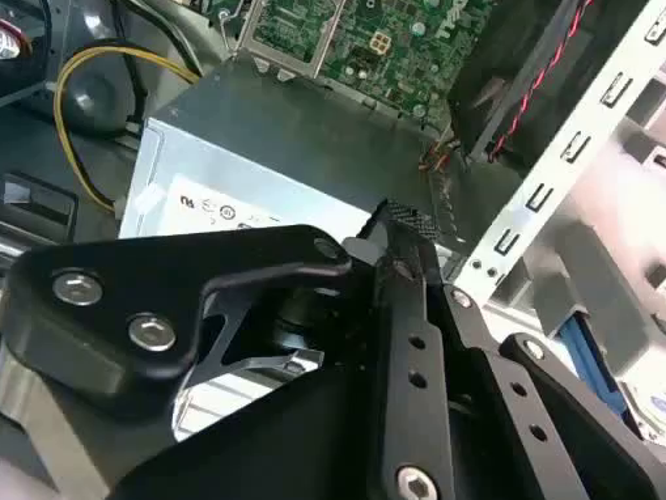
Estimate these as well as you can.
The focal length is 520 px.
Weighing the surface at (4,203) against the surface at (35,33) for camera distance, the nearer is the surface at (4,203).
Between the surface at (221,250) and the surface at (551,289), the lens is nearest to the surface at (221,250).
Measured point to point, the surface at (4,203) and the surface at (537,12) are 24 centimeters apart.
